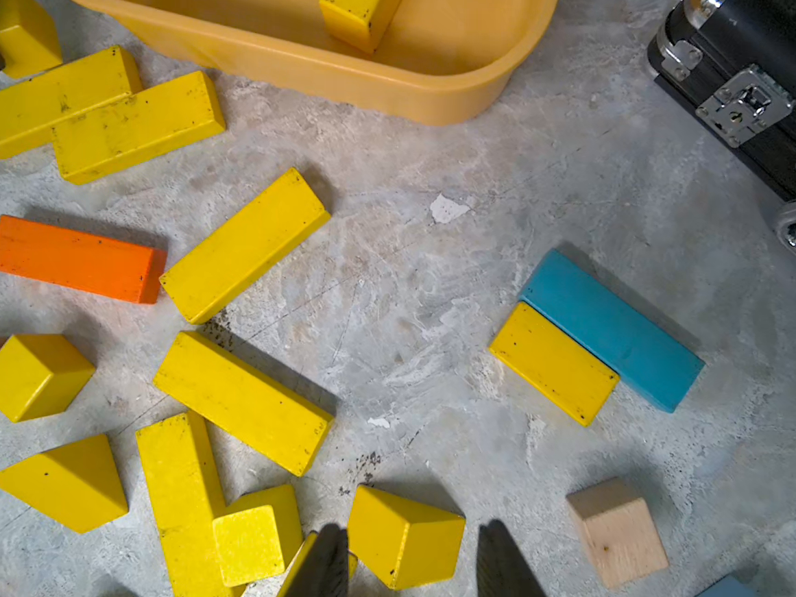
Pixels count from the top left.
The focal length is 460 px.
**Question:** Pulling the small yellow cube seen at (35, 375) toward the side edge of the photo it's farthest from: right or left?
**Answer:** right

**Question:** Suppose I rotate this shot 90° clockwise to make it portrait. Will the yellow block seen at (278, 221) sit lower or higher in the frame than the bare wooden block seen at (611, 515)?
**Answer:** higher

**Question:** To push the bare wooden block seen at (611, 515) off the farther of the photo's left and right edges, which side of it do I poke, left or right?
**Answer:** right

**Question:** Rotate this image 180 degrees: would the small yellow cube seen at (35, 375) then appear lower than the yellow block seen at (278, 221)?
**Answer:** no

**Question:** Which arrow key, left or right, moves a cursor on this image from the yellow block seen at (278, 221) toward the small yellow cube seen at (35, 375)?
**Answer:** left

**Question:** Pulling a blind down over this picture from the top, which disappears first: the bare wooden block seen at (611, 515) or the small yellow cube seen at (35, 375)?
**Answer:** the small yellow cube

